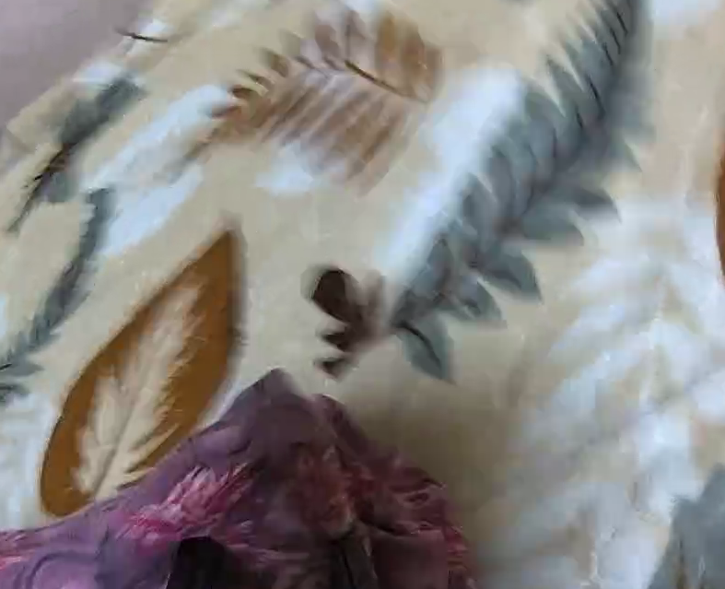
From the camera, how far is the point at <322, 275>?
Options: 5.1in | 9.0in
9.0in
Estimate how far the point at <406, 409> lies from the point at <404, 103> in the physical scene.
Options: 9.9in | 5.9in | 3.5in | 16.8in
5.9in
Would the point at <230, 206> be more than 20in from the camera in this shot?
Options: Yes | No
No
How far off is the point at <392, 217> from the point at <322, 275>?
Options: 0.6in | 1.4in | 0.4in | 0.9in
1.4in
